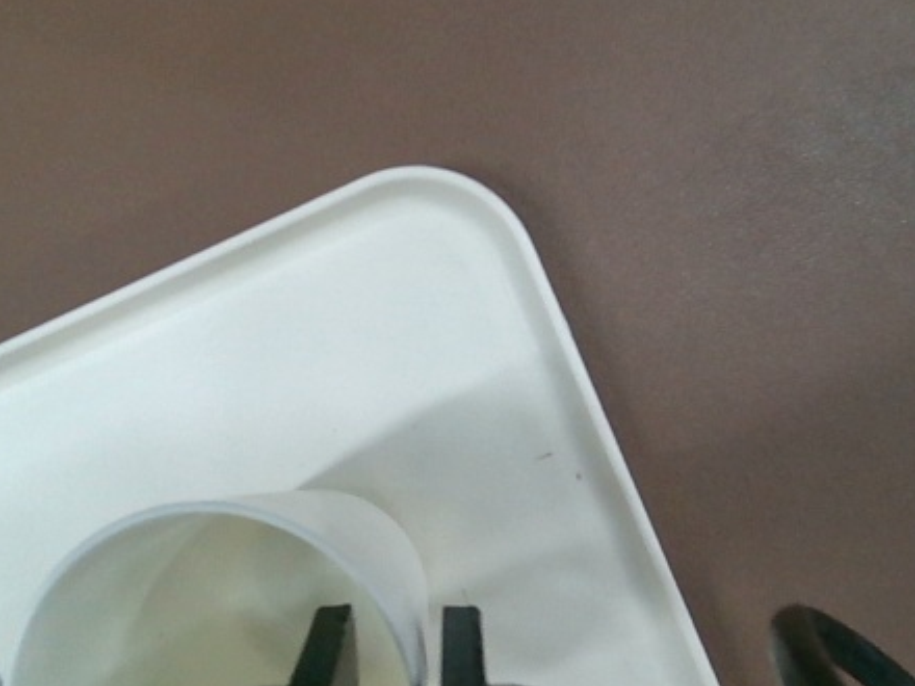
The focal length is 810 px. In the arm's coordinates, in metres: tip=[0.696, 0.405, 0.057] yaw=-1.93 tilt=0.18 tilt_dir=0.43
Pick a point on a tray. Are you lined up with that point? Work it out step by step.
Tray: at (371, 344)
Where the gripper would land: (410, 618)
Offset right in the image: about -0.015 m
Offset up in the image: about 0.064 m
Image right, in the arm's axes = (cos(yaw), sin(yaw)) = (cos(-1.93), sin(-1.93)) = (-0.352, -0.936)
Image up, in the arm's axes = (-sin(yaw), cos(yaw)) = (0.936, -0.352)
Move = offset right * image right + offset up * image up = -0.015 * (-0.352, -0.936) + 0.064 * (0.936, -0.352) = (0.065, -0.008) m
Target = tip + move = (0.696, 0.405) + (0.065, -0.008) = (0.761, 0.397) m
Length of the move = sqrt(0.065^2 + (-0.008)^2) = 0.065 m
Lined up (within 0.02 m)? 0.065 >= 0.02, so no
